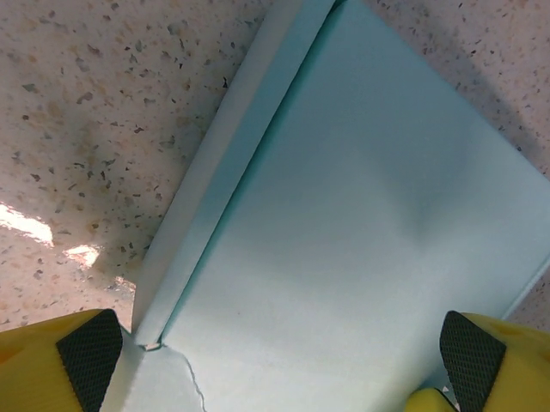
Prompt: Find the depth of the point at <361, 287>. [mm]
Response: 109 mm

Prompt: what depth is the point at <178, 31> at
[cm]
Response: 10.1 cm

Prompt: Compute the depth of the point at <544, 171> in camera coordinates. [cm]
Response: 18.8 cm

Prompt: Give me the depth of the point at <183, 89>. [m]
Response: 0.108 m

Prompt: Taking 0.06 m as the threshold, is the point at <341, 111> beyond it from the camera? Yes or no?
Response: yes

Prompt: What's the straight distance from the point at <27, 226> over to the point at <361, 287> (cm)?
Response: 11.0 cm

